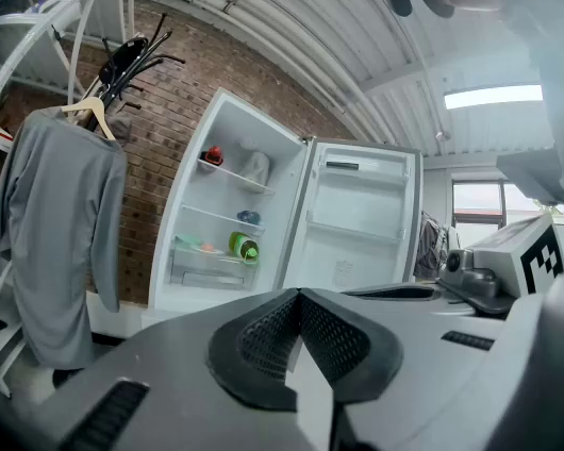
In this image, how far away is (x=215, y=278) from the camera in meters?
0.659

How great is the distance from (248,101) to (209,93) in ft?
1.043

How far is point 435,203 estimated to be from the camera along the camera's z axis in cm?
212.4

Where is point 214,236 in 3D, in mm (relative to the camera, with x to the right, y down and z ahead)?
(-404, 70, 937)

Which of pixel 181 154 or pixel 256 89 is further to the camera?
pixel 256 89

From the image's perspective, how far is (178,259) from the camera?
1.885 feet

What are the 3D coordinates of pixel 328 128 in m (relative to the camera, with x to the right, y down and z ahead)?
(0.513, -1.111, 1.578)

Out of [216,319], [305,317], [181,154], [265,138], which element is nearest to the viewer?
[216,319]

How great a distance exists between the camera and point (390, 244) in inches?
19.46

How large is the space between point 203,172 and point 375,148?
2.915 feet

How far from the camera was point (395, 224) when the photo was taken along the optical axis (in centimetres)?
49.2

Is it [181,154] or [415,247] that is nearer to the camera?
[415,247]

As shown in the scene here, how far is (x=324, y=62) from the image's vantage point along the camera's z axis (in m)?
1.043

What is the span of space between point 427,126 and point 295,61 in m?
2.062

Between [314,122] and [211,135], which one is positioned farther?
[314,122]

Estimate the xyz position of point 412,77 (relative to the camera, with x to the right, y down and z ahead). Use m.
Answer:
(1.302, -1.507, 0.908)

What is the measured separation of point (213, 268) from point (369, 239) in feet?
2.067

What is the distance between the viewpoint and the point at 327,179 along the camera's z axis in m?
0.612

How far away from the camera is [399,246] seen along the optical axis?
472mm

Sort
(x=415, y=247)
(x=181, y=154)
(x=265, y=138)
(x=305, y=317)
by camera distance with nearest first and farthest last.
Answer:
(x=305, y=317)
(x=415, y=247)
(x=265, y=138)
(x=181, y=154)

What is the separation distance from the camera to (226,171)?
2.217 ft

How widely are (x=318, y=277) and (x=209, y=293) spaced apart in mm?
436

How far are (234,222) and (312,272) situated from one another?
23.87 inches
